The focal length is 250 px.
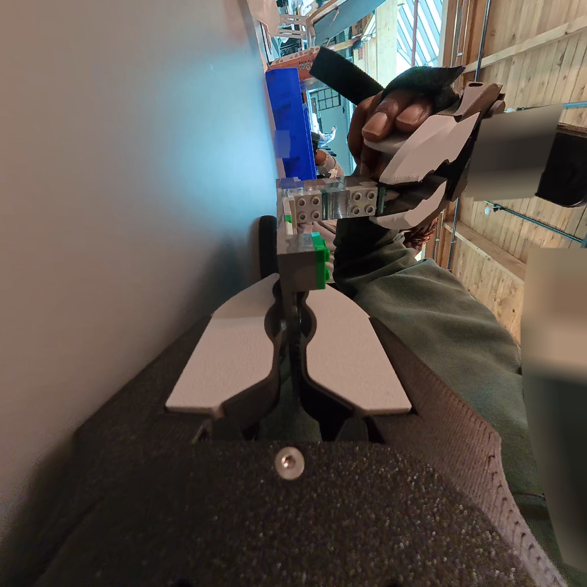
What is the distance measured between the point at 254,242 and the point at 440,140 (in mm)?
184

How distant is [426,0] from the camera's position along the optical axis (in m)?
4.185

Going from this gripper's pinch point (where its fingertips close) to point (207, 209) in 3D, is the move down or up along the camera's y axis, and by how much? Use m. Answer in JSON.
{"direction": "up", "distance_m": 0.050}

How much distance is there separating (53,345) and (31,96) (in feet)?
0.242

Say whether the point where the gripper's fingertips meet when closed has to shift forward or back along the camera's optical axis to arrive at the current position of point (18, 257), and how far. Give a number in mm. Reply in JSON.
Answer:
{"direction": "back", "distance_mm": 79}

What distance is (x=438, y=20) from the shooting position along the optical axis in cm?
413.1

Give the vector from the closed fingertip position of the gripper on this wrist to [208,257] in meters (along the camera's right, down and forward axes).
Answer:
(-0.056, -0.015, 0.022)

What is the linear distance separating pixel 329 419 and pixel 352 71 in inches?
10.56

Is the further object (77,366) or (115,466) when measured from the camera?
(77,366)

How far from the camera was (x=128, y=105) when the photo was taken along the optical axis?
4.37 inches

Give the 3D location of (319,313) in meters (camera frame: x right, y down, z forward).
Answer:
(0.010, 0.008, 0.096)

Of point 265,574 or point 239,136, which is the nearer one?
point 265,574

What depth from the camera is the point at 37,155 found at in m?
0.072

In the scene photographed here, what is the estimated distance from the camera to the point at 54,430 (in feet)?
0.222

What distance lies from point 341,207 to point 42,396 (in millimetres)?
150

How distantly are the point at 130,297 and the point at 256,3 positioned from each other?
0.485 m

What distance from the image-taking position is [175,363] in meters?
0.074

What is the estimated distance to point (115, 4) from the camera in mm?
111

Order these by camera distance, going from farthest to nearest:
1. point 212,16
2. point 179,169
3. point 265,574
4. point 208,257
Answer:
point 212,16
point 208,257
point 179,169
point 265,574

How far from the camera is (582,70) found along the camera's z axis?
7.981ft

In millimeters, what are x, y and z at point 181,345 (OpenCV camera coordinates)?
(-37, 17, 81)

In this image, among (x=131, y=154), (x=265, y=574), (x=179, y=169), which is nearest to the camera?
(x=265, y=574)

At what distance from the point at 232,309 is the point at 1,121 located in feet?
0.266

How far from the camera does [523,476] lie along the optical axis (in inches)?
6.64

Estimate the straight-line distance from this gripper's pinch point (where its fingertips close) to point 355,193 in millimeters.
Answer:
62

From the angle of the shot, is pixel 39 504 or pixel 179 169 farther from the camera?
pixel 179 169

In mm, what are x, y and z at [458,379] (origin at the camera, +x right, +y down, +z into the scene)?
(152, 79, 228)
